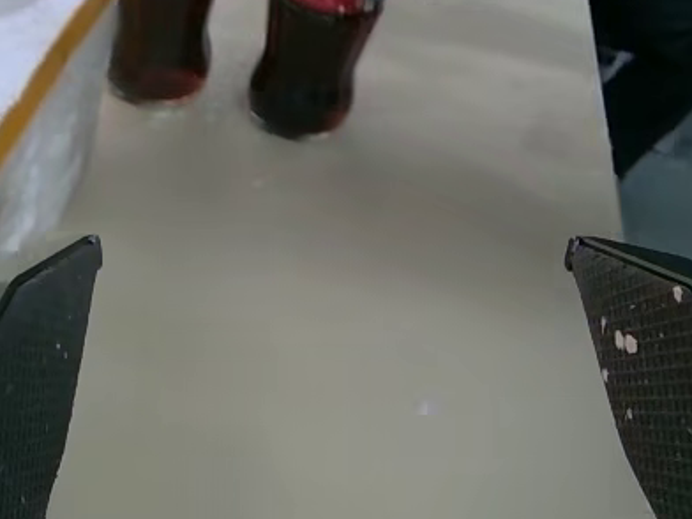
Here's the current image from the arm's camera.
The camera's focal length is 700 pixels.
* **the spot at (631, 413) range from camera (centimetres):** 9.3
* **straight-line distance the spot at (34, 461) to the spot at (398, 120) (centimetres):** 34.3
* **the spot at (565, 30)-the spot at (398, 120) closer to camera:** spot at (398, 120)
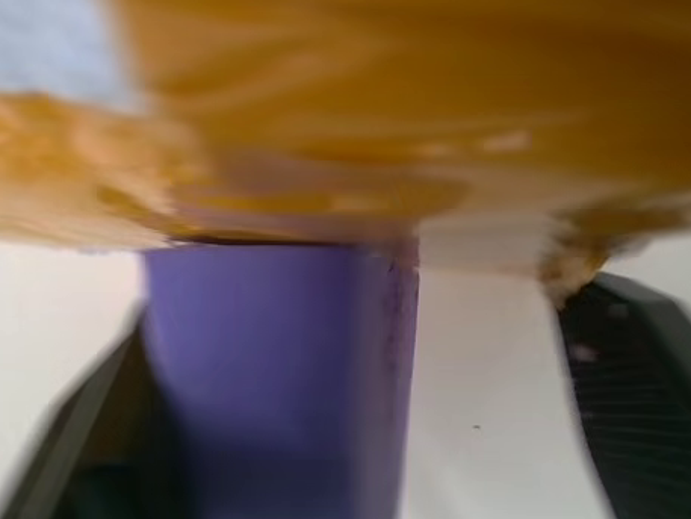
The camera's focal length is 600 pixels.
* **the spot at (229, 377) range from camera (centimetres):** 6.5
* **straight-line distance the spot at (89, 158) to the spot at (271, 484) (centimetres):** 4.0
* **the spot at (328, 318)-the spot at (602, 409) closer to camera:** spot at (328, 318)
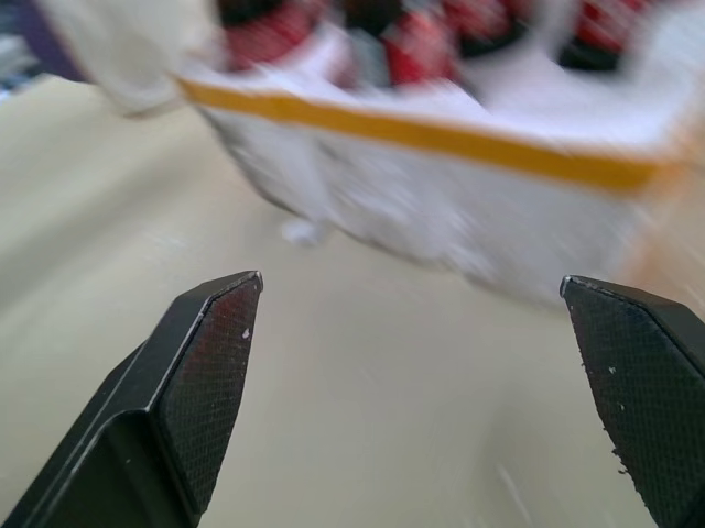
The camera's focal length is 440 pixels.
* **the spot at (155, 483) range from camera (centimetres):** 6.1
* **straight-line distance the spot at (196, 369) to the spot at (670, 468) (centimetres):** 7.3
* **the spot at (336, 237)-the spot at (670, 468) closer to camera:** spot at (670, 468)
